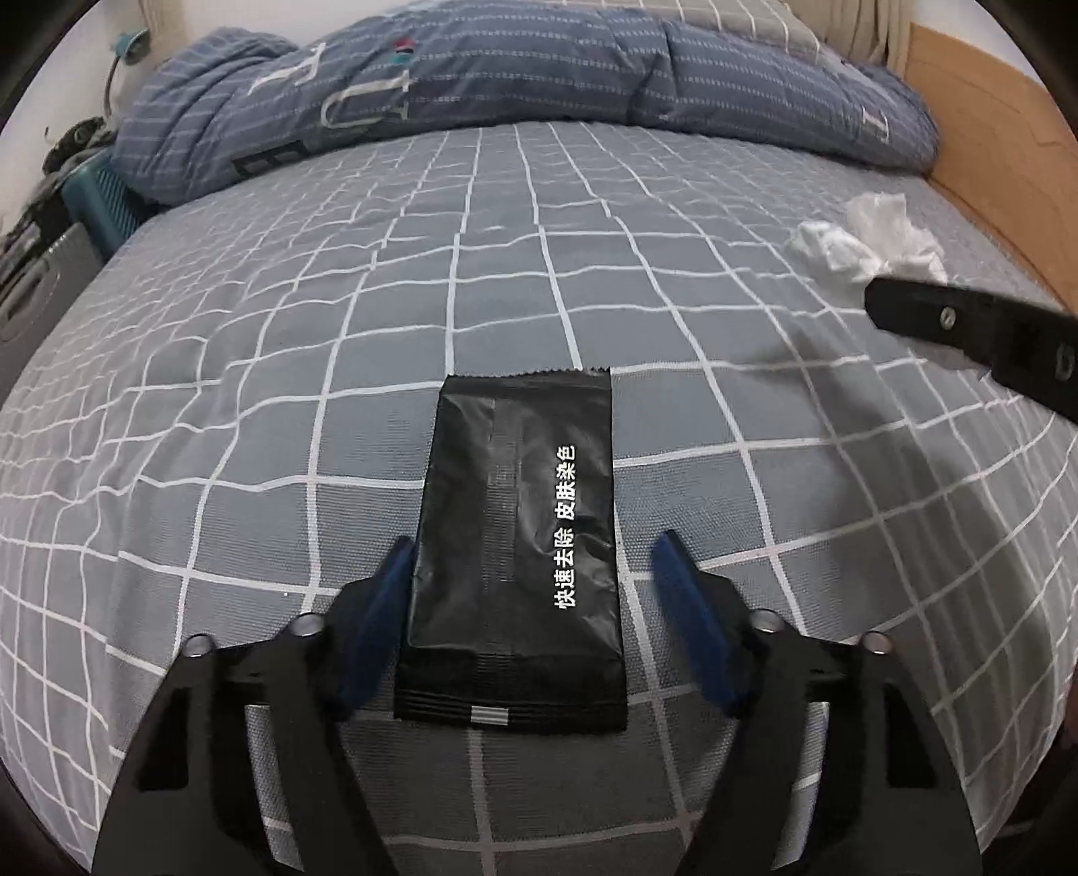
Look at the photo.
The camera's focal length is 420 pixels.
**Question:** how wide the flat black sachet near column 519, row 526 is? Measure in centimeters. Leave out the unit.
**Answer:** 5.4

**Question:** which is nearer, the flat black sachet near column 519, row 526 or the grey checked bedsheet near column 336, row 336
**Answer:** flat black sachet

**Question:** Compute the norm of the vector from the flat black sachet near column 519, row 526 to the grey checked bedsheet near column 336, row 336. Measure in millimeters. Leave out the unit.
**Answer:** 121

